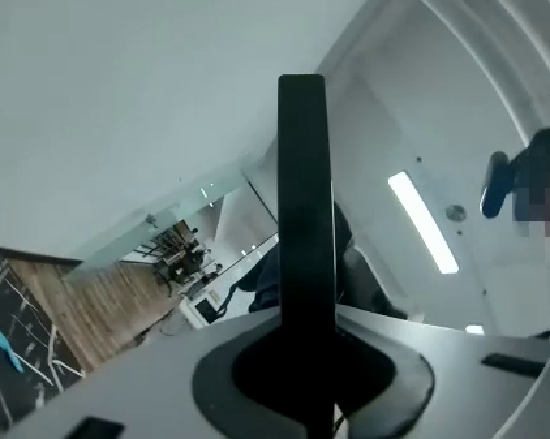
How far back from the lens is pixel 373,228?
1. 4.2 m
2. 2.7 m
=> 2
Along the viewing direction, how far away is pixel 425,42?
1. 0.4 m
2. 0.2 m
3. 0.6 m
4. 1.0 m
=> 4
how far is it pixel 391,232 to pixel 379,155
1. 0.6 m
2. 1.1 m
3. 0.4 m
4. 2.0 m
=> 2
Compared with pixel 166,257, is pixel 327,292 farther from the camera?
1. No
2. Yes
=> 1
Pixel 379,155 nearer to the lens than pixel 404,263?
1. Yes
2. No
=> 1
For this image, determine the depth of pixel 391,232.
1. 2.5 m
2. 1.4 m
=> 1
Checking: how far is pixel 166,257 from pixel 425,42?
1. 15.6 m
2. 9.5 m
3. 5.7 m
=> 3
